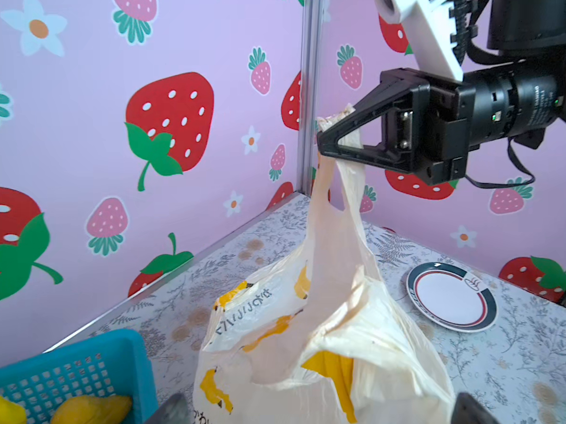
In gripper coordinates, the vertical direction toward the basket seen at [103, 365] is down.
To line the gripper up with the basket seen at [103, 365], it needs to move 28 cm to the left.
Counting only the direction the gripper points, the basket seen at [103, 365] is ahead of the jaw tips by 24 cm.
